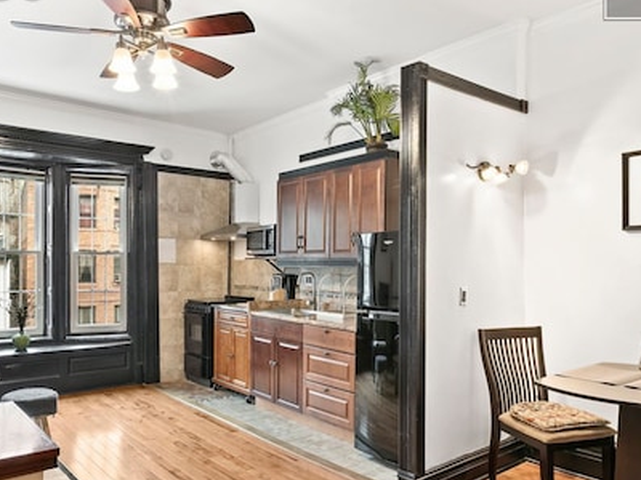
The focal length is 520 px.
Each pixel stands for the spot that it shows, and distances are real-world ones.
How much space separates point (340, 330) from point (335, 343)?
0.12 metres

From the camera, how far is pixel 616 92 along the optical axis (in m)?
3.53

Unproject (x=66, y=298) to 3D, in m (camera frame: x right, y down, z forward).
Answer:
(-2.82, 0.65, 5.52)

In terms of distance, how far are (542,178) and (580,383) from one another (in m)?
1.59

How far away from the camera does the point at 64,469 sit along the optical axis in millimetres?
3198

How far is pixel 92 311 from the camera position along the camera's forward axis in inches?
225

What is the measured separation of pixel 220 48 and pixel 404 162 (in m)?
1.94

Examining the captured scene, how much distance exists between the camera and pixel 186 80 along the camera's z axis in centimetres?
482

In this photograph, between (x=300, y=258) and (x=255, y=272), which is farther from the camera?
(x=255, y=272)

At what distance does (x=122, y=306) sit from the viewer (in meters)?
5.90

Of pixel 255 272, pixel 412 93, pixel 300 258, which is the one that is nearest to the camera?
pixel 412 93

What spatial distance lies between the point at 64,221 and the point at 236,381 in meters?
2.60

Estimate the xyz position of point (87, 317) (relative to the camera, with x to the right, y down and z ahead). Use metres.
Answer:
(-2.67, 0.89, 5.69)

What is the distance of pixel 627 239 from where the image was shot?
3427 millimetres

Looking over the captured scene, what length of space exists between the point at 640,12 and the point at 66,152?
496 centimetres

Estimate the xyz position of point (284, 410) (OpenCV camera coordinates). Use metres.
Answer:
(-0.33, 1.55, 4.61)

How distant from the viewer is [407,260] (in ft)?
10.1

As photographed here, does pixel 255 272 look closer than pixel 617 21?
No

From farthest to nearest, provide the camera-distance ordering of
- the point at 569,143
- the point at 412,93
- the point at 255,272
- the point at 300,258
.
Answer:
the point at 255,272
the point at 300,258
the point at 569,143
the point at 412,93

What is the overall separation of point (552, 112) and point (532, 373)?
5.83ft

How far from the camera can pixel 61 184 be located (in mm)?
5548

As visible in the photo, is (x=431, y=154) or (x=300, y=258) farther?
(x=300, y=258)

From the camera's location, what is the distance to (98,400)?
16.4 ft
